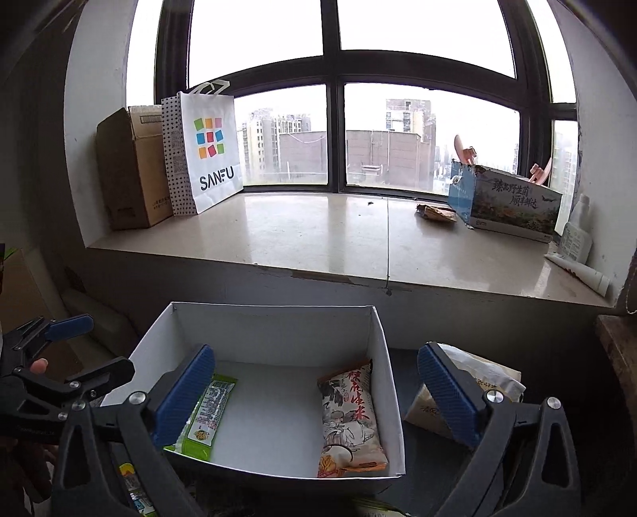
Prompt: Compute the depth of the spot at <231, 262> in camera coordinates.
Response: Looks like 39.5 centimetres.

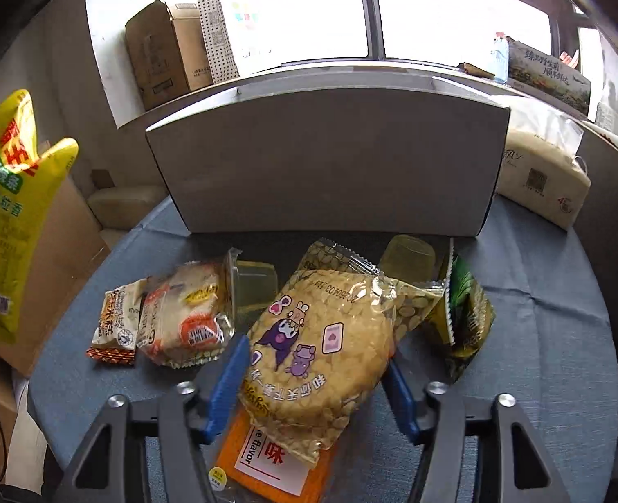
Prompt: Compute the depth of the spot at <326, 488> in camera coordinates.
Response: Looks like 8.2 centimetres.

